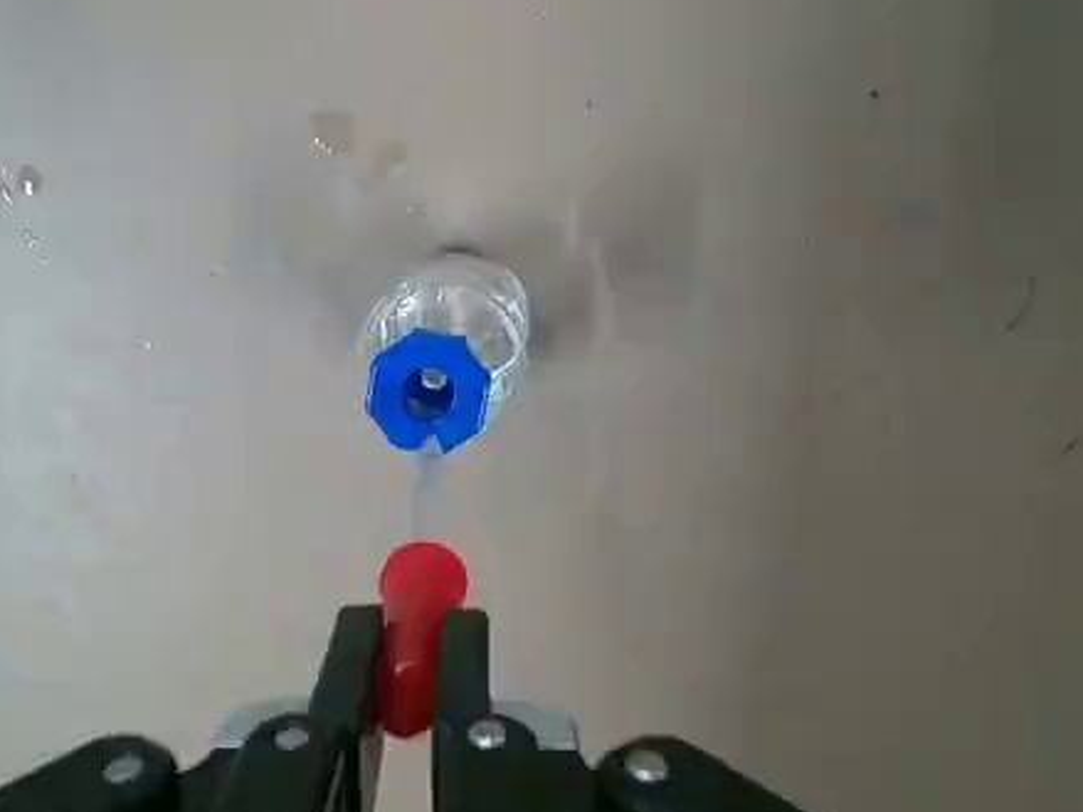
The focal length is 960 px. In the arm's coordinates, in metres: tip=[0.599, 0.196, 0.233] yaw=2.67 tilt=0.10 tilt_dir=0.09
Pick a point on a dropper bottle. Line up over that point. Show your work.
Dropper bottle: at (445, 354)
Going straight down, the gripper lands at: (477, 437)
Error right in the image ≈ -0.009 m
Error up in the image ≈ 0.025 m
Image right, in the arm's axes = (cos(yaw), sin(yaw)) = (cos(2.67), sin(2.67)) = (-0.891, 0.454)
Image up, in the arm's axes = (-sin(yaw), cos(yaw)) = (-0.454, -0.891)
Move = error right · image right + error up · image up = -0.009 · (-0.891, 0.454) + 0.025 · (-0.454, -0.891) = (-0.003, -0.026) m
Goal = tip + move = (0.599, 0.196) + (-0.003, -0.026) = (0.596, 0.170) m
Length of the move = √((-0.003)² + (-0.026)²) = 0.026 m
Lined up already (within 0.02 m)? 0.026 ≥ 0.02, so no
